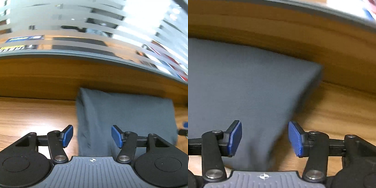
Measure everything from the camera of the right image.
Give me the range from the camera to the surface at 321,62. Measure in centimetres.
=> 24.2 cm.
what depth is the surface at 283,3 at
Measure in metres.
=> 0.178 m.
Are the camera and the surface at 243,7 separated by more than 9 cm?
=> Yep.
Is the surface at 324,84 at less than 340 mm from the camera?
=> Yep.
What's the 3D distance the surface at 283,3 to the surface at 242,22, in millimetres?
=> 68 mm.
